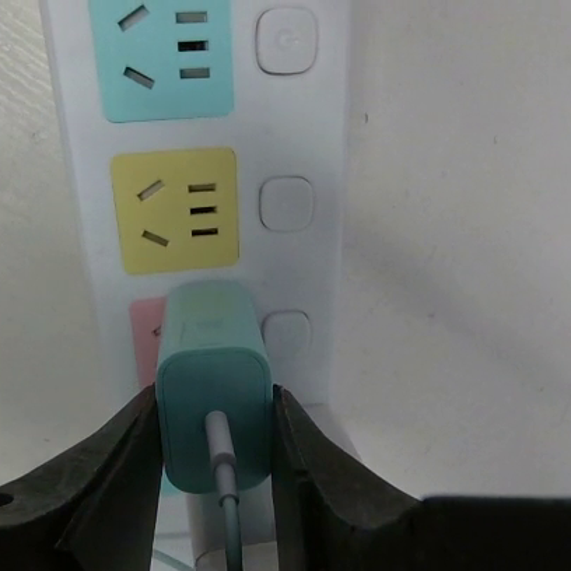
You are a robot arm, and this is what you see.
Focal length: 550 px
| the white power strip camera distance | 0.15 m. |
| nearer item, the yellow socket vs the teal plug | The teal plug. |
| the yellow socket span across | 0.03 m. |
